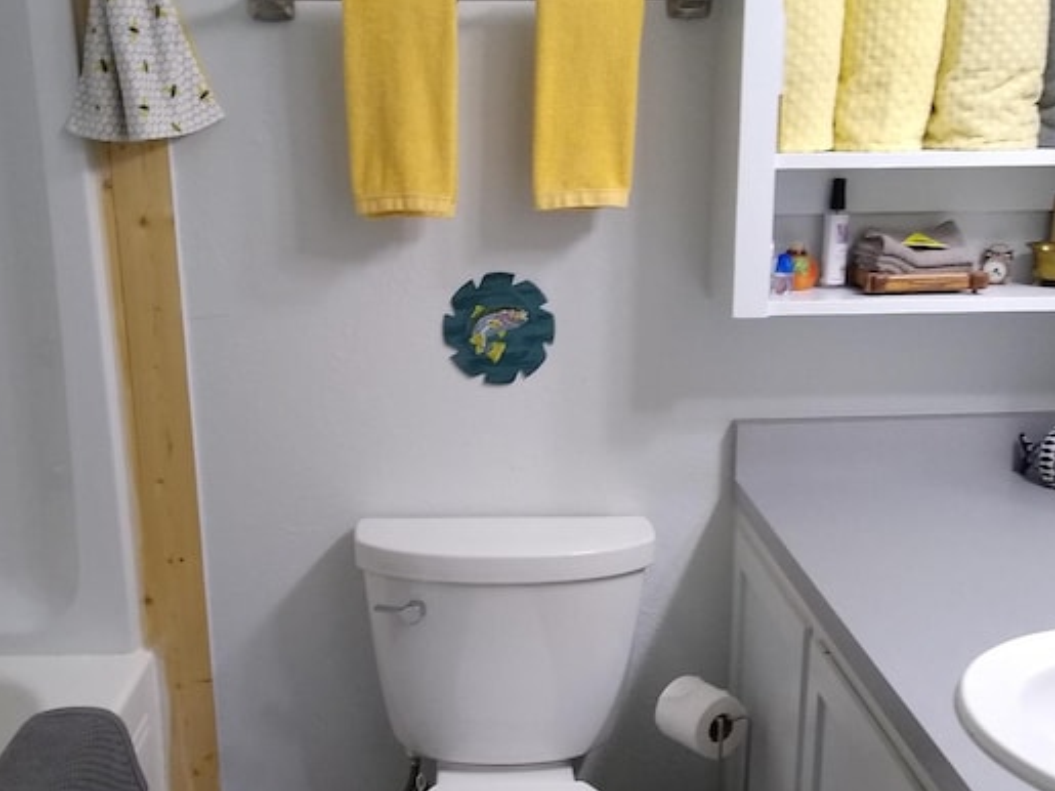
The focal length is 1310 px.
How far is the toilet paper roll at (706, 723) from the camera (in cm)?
200.0
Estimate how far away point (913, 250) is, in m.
1.934
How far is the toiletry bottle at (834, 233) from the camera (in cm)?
199.2
